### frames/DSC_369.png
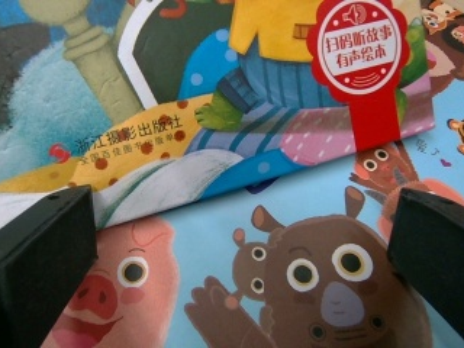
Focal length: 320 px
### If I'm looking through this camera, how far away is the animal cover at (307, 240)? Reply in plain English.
Roughly 10.0 cm.

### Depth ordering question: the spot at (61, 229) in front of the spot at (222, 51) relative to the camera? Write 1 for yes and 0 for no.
1

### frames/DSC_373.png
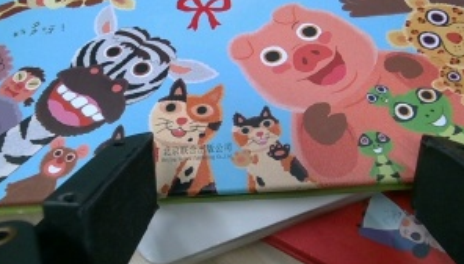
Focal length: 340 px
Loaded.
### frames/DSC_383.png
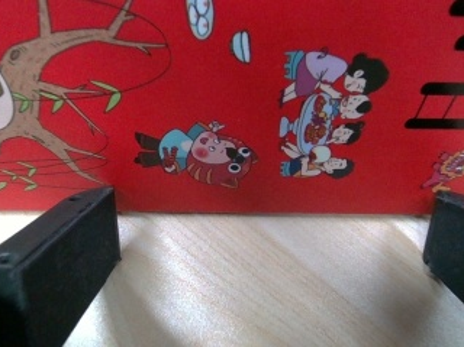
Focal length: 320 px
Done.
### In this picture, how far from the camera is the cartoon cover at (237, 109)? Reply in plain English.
Depth: 6.7 cm.

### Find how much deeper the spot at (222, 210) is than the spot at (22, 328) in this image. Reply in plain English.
The spot at (222, 210) sits 4.3 cm further back.

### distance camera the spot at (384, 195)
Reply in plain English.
Close to 8.4 cm.

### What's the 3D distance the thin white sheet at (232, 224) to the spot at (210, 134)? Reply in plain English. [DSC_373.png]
I'd say 2.9 cm.

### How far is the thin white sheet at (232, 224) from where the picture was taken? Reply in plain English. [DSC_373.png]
10.6 cm from the camera.

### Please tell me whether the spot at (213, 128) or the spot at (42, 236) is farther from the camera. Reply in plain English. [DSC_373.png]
My answer is the spot at (213, 128).

